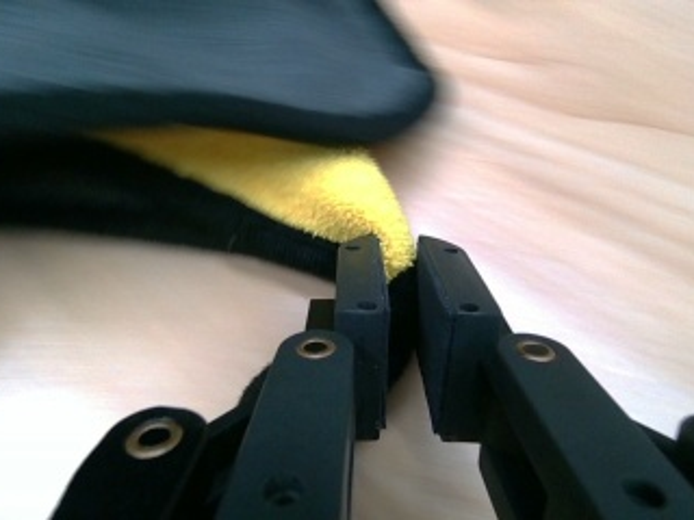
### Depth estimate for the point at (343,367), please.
6.7 cm

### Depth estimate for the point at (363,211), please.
10.5 cm

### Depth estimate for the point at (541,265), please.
12.4 cm

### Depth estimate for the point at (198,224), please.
11.2 cm

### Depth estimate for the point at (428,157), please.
13.8 cm

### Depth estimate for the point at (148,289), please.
11.9 cm

